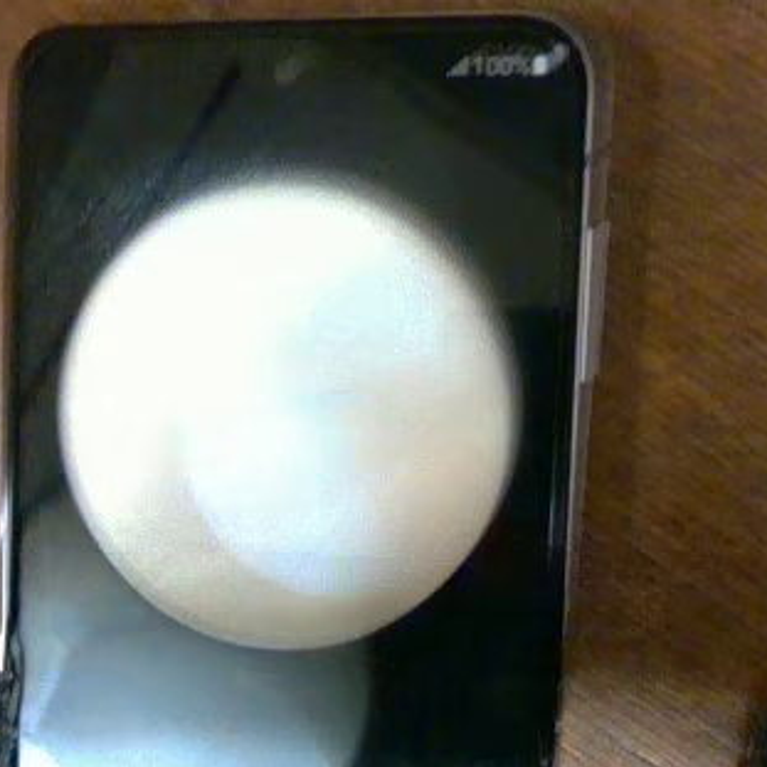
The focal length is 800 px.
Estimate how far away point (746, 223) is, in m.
0.098
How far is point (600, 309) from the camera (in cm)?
9.9
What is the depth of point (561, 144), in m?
0.093
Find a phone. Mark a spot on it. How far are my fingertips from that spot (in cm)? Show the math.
Where the fingertips would meet: at (388, 728), depth ≈ 9.5 cm
Phone: at (292, 566), depth ≈ 9.7 cm
Forward = object depth − fingertip depth = 9.7 − 9.5 = 0.2 cm
Right of the fingertips ≈ -1.2 cm
Down from the fingertips ≈ -1.9 cm
Straight-line distance = √(forward² + right² + down²) = √(0.2² + (-1.2)² + (-1.9)²) = 2.3 cm
